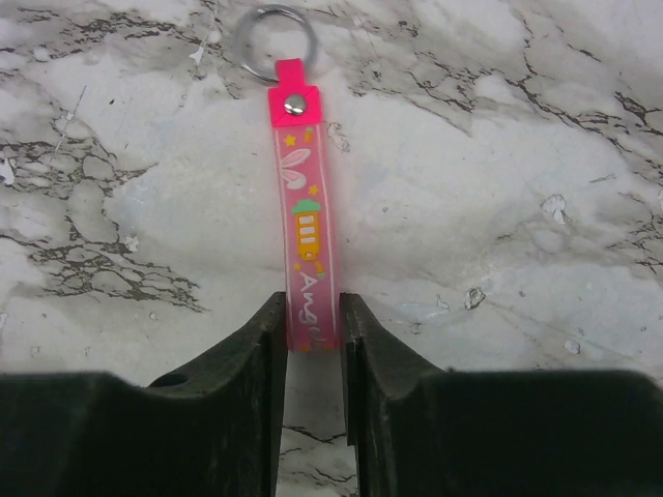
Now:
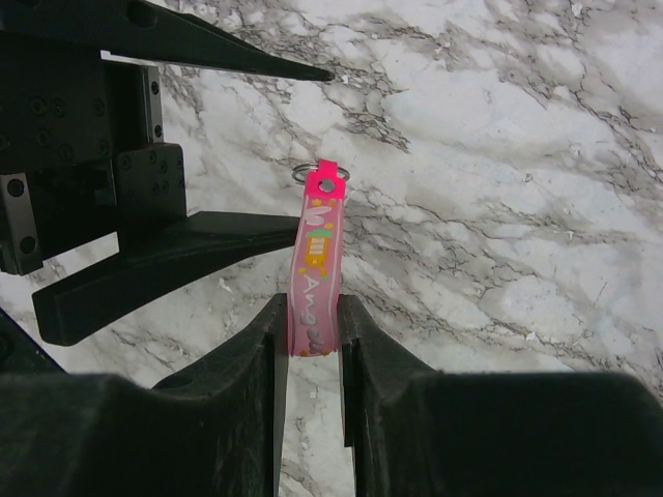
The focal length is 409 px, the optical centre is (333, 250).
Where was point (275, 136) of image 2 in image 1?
out of view
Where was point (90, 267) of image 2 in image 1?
moved
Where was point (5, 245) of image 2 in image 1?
moved
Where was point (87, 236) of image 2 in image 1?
moved
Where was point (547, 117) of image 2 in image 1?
[478, 152]
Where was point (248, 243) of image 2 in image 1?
moved
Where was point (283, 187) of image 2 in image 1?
out of view
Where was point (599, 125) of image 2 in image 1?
[588, 145]
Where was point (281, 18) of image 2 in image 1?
out of view
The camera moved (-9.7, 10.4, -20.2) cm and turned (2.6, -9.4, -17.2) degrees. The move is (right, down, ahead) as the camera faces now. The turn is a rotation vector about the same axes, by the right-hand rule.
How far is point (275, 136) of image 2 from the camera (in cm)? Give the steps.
Same point in image 1: out of view, so can't triangulate
Depth by eye: about 38.4 cm
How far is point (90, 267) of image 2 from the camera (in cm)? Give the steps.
Same point in image 1: it moved, so can't triangulate
Depth by eye: about 15.1 cm
